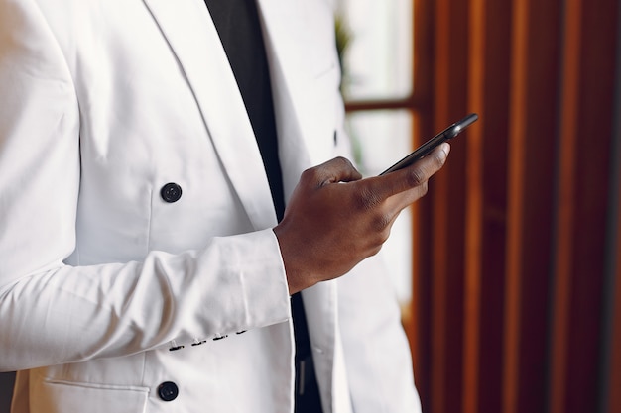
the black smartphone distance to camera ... 94.5 cm
